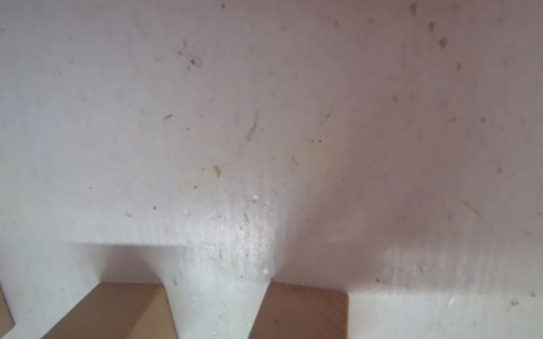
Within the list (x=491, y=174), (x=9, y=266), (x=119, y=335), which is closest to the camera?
(x=491, y=174)

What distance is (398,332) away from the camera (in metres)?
0.109

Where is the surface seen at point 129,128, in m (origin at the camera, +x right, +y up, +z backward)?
(-0.046, 0.012, -0.107)

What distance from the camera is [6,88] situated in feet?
0.369

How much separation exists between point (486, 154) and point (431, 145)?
0.016 metres

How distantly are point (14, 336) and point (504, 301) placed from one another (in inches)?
8.42

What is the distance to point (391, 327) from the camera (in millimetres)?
109

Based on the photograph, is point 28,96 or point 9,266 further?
point 9,266

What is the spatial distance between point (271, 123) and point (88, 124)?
2.45 inches

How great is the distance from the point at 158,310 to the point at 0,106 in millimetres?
86

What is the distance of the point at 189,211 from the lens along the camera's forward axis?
11.3cm

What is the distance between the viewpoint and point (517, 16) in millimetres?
73

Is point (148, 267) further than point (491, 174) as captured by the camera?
Yes

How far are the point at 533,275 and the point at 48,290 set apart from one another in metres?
0.189

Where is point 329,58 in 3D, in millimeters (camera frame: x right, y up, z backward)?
(17, 29, -87)

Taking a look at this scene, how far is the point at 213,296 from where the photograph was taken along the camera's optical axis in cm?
12.3

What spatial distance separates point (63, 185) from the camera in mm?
121

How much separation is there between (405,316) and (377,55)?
8.6 cm

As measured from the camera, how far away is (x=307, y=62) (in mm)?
89

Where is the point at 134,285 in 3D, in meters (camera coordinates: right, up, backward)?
(-0.055, -0.044, -0.128)

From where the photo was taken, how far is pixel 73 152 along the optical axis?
115 mm

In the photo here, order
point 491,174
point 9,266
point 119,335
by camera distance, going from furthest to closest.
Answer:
point 9,266 > point 119,335 > point 491,174

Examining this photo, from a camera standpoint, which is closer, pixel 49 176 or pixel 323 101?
pixel 323 101
